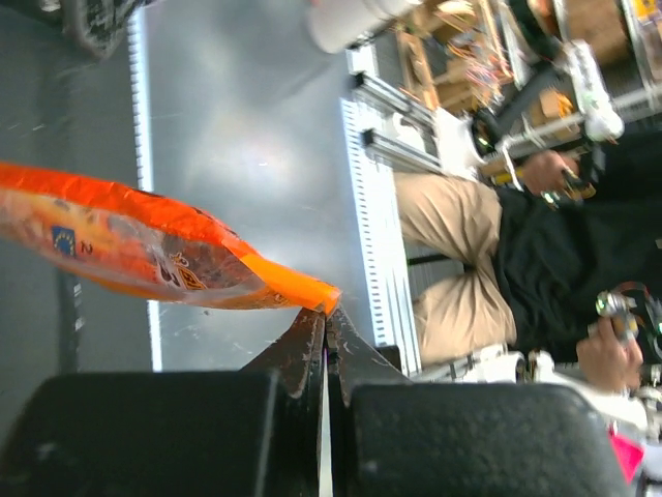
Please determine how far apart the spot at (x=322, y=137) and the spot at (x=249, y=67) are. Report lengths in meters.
Approx. 0.144 meters
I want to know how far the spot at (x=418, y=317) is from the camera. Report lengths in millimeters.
Approx. 777 millimeters
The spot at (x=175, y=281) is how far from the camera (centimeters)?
Approx. 13.1 centimeters
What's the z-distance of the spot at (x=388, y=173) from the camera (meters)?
Approx. 0.741 meters
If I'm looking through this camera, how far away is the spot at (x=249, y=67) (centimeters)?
Approx. 52.4 centimeters
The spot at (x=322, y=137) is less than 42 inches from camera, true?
Yes
